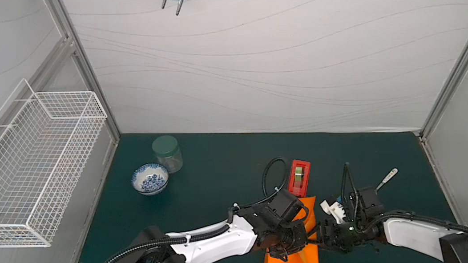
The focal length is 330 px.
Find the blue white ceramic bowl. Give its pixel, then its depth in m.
(149, 179), 1.094 m
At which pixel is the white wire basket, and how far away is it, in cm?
(14, 184), 70.0 cm
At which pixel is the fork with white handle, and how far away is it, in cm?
(394, 171), 112.6 cm
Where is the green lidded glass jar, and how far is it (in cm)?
(167, 148), 105.5 cm
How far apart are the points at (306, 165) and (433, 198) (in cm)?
43.7
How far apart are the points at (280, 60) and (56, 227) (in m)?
0.76
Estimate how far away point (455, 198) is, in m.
1.12
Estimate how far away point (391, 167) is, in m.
1.14
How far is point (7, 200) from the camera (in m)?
0.67
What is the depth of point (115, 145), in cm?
124.6
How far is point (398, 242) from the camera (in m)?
0.66
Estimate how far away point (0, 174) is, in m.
0.67
